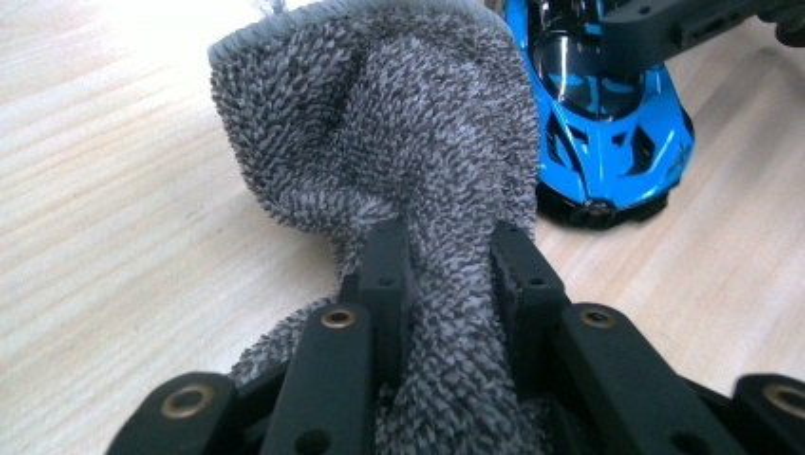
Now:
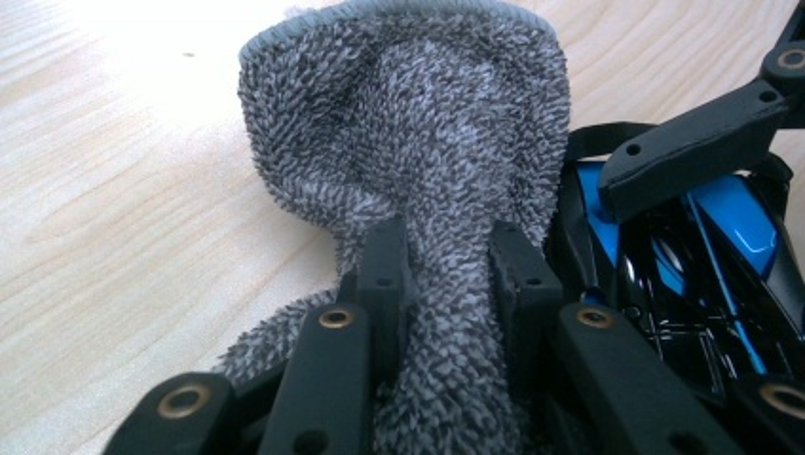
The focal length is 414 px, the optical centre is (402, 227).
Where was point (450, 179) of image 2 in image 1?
moved
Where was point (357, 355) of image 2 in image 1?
on the gripper
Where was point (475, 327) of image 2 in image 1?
moved
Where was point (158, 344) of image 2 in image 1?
[248, 20]
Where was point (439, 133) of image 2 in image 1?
moved
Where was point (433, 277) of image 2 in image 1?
moved
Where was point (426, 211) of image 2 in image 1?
moved
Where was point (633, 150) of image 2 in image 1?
moved
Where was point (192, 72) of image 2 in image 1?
out of view
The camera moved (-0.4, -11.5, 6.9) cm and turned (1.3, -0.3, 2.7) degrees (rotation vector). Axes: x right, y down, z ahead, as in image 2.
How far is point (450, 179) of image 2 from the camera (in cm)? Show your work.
Match in image 1: it moved, so can't triangulate
Estimated depth ≈ 8.5 cm
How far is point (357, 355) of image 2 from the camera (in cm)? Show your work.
Match in image 1: it moves with the camera, so can't triangulate
Estimated depth ≈ 5.8 cm
